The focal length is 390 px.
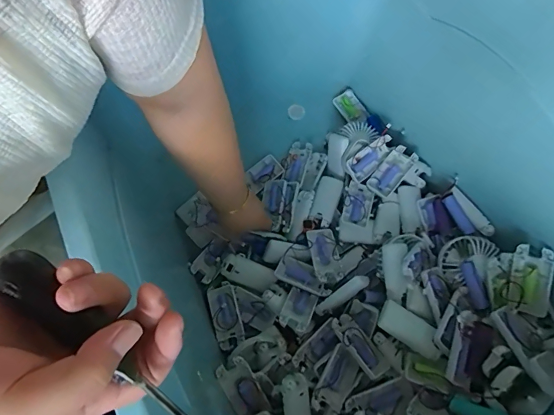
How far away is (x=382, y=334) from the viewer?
0.563 m

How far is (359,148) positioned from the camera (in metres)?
0.685

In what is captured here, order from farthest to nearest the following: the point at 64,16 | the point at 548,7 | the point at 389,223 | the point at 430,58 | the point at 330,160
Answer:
the point at 330,160
the point at 389,223
the point at 430,58
the point at 548,7
the point at 64,16

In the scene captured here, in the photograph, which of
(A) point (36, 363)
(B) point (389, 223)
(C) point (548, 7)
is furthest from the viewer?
(B) point (389, 223)

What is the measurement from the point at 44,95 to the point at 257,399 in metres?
0.452

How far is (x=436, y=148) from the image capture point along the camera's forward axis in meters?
0.649

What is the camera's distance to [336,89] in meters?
0.784

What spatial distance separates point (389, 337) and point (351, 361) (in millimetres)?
63

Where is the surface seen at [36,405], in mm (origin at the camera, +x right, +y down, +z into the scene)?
(-100, 82, 162)

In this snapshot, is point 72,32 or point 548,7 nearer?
point 72,32

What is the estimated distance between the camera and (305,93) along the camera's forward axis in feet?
2.573

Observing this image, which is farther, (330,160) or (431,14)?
(330,160)

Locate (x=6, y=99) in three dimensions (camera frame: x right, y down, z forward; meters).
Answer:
(-0.156, -0.062, 0.220)

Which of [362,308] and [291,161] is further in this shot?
[291,161]

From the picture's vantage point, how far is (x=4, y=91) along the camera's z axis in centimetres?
21.3

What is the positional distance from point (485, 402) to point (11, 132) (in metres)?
0.570

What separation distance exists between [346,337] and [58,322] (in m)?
0.435

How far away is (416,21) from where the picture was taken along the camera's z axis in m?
0.573

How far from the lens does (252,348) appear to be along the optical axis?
58.5 centimetres

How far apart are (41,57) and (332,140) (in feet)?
1.778

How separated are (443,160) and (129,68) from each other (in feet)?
1.697

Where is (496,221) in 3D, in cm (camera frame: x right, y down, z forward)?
(31.7, 2.0, 58.2)

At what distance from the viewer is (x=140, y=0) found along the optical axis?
0.240 meters
